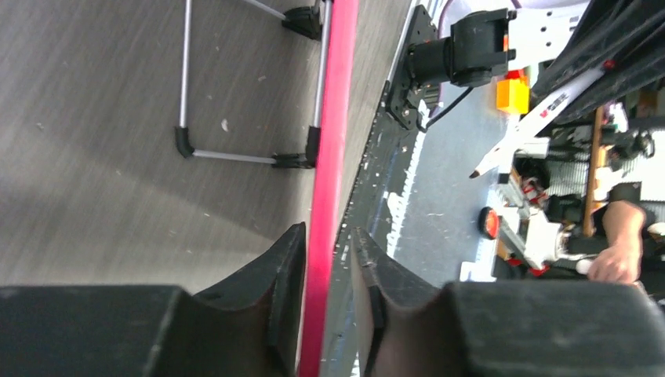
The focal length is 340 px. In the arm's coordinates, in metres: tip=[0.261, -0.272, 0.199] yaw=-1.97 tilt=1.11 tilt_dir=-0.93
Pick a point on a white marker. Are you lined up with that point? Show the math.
White marker: at (546, 111)
Spot straight below the gripper: (170, 213)
Gap right in the image ≈ 0.085 m
Gap up in the image ≈ 0.056 m
Image right, in the arm's axes = (cos(yaw), sin(yaw)) = (cos(-1.97), sin(-1.97)) = (-0.389, -0.921)
Image up, in the arm's axes = (-sin(yaw), cos(yaw)) = (0.921, -0.389)
Move = gap right × image right + gap up × image up = 0.085 × (-0.389, -0.921) + 0.056 × (0.921, -0.389) = (0.019, -0.100) m
Target = tip + move = (0.261, -0.272) + (0.019, -0.100) = (0.280, -0.372) m
Distance to move = √(0.019² + (-0.100)²) = 0.102 m
Lined up (within 0.02 m)? 0.102 ≥ 0.02, so no
